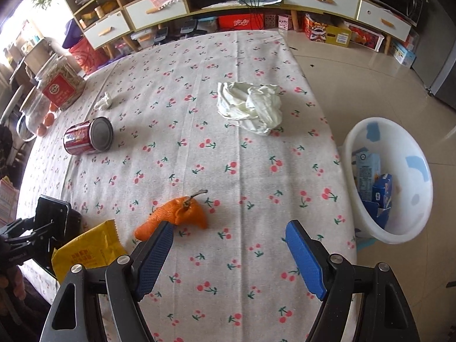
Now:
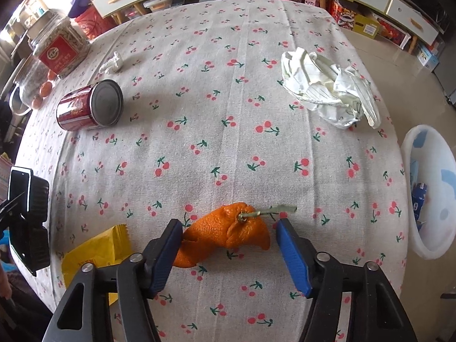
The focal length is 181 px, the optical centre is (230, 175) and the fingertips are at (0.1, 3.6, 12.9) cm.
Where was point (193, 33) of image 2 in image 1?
[163, 75]
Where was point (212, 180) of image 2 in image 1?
[169, 182]
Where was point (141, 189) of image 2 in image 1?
[126, 193]
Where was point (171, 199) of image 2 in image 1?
[144, 198]
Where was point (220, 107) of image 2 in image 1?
[177, 133]
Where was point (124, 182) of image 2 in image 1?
[114, 190]
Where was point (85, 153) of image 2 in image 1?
[86, 172]
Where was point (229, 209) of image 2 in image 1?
[178, 200]
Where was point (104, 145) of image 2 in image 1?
[100, 165]
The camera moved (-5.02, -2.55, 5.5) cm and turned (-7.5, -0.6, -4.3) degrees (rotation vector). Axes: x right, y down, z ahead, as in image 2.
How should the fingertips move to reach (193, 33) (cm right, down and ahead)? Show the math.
In image 1: (163, 75)
Lens distortion: too large to triangulate
Depth by eye: about 18.8 cm
Right of the camera: about -5.0 cm
Down from the camera: about -19.5 cm
From the fingertips = (right, down, depth) - fingertips = (-5.0, -19.5, 18.8) - (0.1, 3.6, 12.9) = (-5.1, -23.1, 5.9) cm
Would closing now pinch that exact spot? no
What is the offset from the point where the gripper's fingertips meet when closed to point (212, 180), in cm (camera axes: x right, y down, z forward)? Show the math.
In image 1: (169, 182)
Lens distortion: small
With the camera's turn undone = (169, 182) rotated by (7.5, 0.6, 4.3) degrees = (171, 154)
Shift in x = 171 - 212 = -41 px
Pixels from centre = 171 - 230 = -59 px
Depth = (focal length * move right - pixels from centre * move ahead) / shift = (181 * (-5.02) - (-59) * 5.5) / (-41) = (-908.62 - (-324.5)) / (-41) = -584.12 / (-41) = 14.2 cm
Right of the camera = (x - centre x) * depth / focal length = (212 - 230) * 14.2 / 181 = -1.4 cm
Down from the camera = (y - centre y) * depth / focal length = (180 - 175) * 14.2 / 181 = 0.4 cm
From the fingertips = (right, down, depth) - fingertips = (-1.4, 0.4, 14.2) - (0.1, 3.6, 12.9) = (-1.5, -3.2, 1.3) cm
Would closing now pinch that exact spot? no
